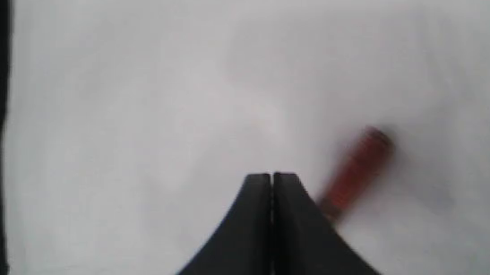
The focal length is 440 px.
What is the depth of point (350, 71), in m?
0.143
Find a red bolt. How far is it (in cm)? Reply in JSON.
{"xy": [358, 166], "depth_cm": 13.6}
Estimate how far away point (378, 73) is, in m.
0.137
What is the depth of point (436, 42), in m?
0.127
